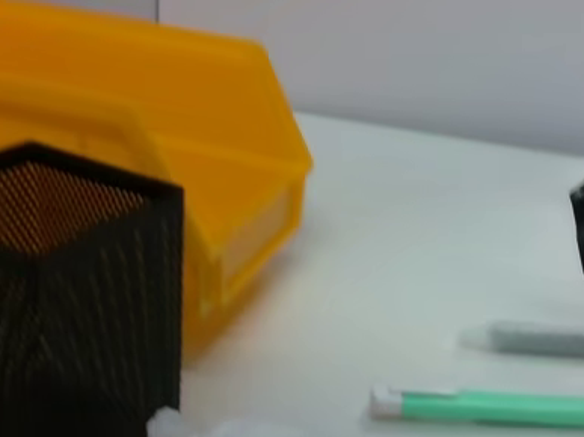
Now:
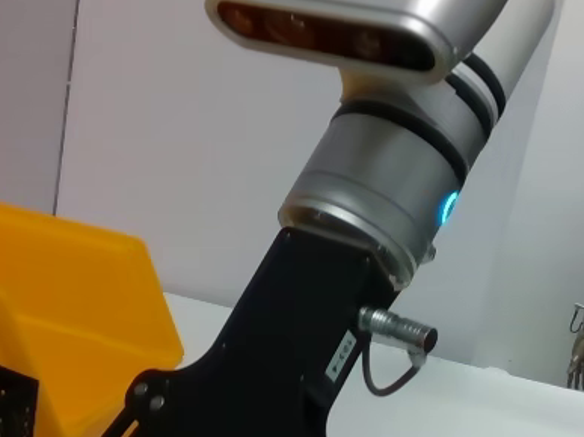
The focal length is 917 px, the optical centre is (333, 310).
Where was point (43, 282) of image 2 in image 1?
[163, 95]
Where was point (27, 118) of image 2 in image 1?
out of view
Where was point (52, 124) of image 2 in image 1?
out of view
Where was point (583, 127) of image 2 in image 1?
out of view
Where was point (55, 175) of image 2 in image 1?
out of view
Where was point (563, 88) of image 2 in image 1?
out of view
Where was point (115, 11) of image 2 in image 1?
out of view
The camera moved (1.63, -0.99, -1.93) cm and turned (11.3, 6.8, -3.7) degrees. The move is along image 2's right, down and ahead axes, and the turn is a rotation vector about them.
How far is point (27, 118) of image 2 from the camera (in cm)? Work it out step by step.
Same point in image 1: out of view, so can't triangulate
Depth by eye ~ 76.9 cm
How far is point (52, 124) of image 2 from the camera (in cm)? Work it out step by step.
Same point in image 1: out of view, so can't triangulate
Depth by eye ~ 79.4 cm
